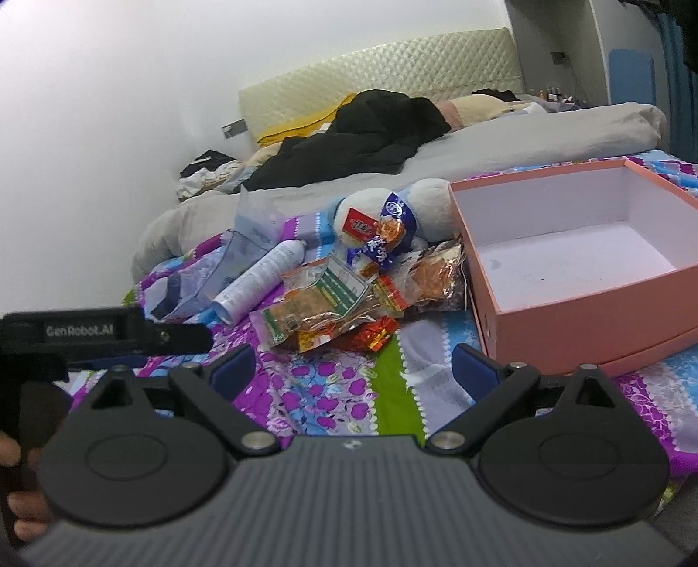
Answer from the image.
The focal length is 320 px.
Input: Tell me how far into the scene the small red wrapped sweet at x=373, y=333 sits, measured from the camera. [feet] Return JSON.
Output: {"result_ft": 1.3}
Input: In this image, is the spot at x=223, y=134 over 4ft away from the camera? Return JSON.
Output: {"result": true}
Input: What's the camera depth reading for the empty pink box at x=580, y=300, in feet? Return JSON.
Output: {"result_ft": 0.6}
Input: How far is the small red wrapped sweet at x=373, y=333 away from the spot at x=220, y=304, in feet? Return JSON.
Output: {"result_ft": 0.9}
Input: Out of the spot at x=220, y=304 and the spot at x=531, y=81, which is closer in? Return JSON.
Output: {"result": "spot at x=220, y=304"}
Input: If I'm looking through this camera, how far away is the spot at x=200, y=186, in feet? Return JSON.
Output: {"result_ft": 5.7}
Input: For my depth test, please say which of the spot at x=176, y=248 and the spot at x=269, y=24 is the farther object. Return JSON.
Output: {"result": "spot at x=269, y=24"}
